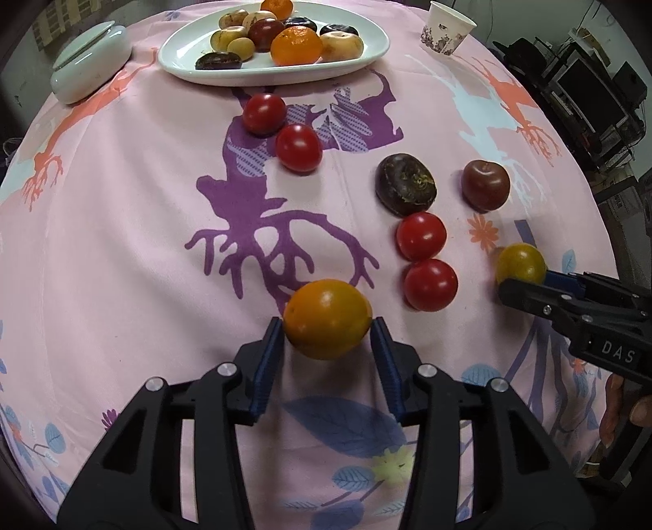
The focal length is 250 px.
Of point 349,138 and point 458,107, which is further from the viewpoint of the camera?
point 458,107

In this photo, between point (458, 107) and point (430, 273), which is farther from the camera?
point (458, 107)

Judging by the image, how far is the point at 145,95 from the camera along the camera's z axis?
159mm

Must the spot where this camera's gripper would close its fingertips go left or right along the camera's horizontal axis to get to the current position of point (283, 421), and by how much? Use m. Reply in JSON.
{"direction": "left", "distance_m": 0.023}

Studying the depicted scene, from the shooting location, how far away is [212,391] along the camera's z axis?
6.3 centimetres

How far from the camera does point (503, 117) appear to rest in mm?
218

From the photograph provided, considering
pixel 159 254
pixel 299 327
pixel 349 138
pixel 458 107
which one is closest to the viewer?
pixel 299 327

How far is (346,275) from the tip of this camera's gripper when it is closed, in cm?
3.0

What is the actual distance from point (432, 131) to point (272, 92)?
146 millimetres

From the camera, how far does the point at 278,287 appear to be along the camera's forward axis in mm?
133

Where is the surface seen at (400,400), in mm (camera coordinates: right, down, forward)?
(23, 44, 67)

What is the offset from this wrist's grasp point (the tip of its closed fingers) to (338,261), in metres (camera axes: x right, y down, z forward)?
(0.007, -0.033, 0.011)

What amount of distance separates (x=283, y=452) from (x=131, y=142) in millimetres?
249

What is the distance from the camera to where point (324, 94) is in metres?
0.184

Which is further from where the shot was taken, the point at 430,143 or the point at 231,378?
the point at 430,143

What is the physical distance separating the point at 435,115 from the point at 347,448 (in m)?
0.278

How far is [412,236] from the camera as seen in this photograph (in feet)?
0.444

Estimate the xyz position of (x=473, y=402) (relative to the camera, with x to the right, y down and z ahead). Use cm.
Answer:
(4.8, 4.7, 6.2)

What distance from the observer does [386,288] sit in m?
0.141

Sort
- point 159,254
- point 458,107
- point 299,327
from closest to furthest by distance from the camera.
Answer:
point 299,327 < point 159,254 < point 458,107

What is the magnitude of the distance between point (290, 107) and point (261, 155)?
0.056m

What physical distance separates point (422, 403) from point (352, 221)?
11.0 cm

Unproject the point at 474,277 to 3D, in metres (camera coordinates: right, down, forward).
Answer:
(0.103, 0.013, 0.152)

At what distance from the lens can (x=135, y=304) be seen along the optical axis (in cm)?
11.6

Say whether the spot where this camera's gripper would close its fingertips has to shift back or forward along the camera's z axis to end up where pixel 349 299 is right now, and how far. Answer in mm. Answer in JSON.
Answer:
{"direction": "back", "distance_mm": 24}

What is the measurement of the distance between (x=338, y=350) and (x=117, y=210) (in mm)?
172

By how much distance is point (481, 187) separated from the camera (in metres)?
0.147
